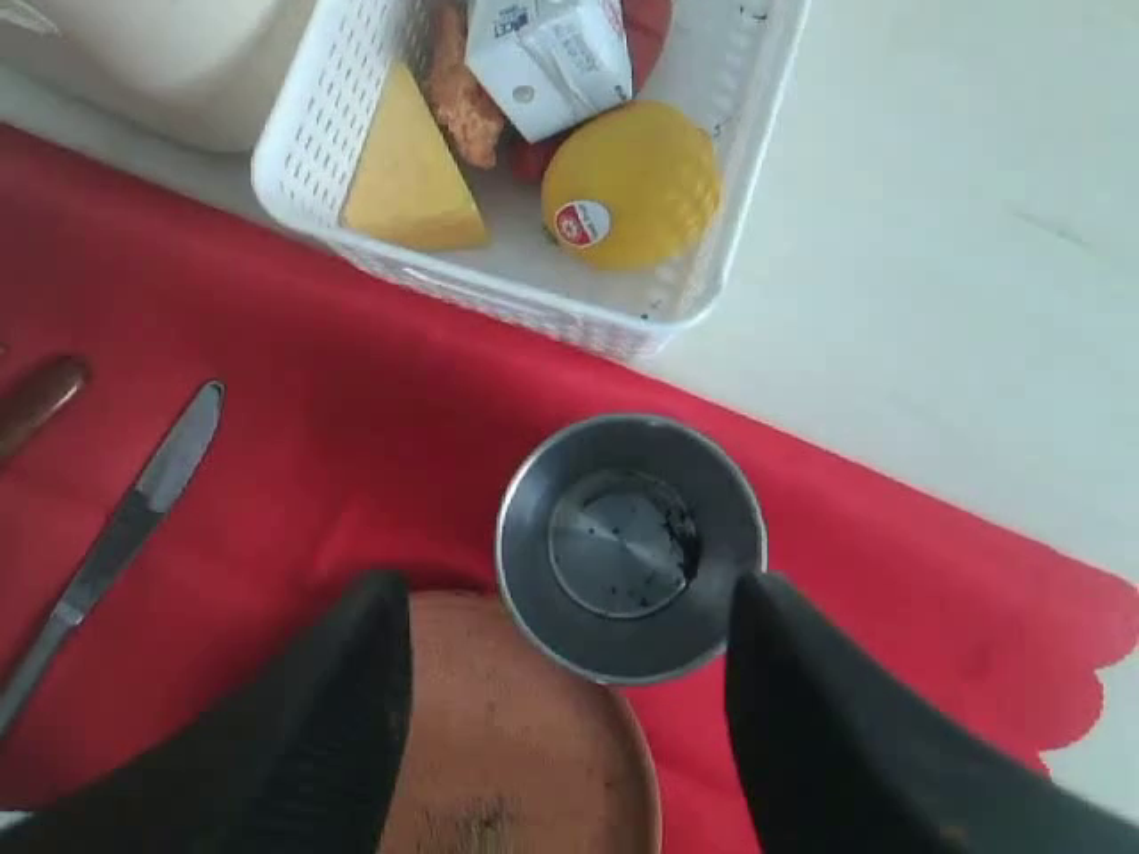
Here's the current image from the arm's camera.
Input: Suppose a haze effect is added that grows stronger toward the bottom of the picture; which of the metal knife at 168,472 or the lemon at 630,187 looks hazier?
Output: the metal knife
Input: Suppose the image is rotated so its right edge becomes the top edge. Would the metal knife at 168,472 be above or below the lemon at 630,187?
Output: below
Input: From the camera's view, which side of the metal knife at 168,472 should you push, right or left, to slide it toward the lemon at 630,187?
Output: left
